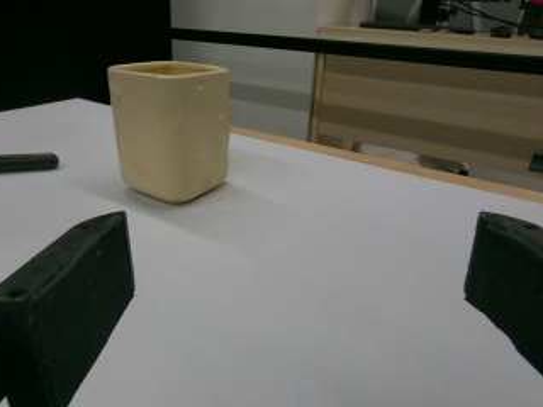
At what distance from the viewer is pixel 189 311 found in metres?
0.209

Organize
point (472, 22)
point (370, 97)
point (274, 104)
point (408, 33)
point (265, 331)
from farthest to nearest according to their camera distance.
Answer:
point (472, 22)
point (274, 104)
point (370, 97)
point (408, 33)
point (265, 331)

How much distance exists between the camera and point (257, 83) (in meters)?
1.621

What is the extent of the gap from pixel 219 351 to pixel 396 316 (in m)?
0.102

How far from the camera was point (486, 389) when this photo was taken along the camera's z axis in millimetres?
173

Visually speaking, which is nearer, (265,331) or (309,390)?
(309,390)

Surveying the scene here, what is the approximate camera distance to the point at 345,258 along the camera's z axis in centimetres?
26.2

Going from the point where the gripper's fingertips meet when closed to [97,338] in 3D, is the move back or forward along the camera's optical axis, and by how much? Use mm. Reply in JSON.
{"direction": "back", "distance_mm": 37}

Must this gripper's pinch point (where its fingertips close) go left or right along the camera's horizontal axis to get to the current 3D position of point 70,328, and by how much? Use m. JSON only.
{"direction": "left", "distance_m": 0.043}

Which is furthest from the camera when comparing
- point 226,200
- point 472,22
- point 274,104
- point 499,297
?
point 472,22

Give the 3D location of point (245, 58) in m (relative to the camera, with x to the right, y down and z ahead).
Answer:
(-0.114, -0.632, 1.601)

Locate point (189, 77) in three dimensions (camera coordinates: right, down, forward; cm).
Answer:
(-6.2, -9.5, 27.6)

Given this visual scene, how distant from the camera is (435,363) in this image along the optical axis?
184mm

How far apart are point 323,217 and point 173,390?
0.190 m

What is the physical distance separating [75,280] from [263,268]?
18.6cm

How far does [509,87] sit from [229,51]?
3.570 feet

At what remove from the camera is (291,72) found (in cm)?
152.5

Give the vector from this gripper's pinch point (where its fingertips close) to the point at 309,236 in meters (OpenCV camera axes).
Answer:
(0.023, 0.019, 0.175)

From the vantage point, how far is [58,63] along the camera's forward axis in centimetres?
102.4

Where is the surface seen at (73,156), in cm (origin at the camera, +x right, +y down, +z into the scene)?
(-22.4, -5.3, 41.2)

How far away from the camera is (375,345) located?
0.193 meters

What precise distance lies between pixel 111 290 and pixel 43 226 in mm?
243

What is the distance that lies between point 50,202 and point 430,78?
1.319m

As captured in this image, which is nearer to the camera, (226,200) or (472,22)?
(226,200)

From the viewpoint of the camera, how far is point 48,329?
0.195 ft

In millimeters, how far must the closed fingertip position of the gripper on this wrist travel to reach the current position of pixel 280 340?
104

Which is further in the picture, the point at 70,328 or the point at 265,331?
the point at 265,331
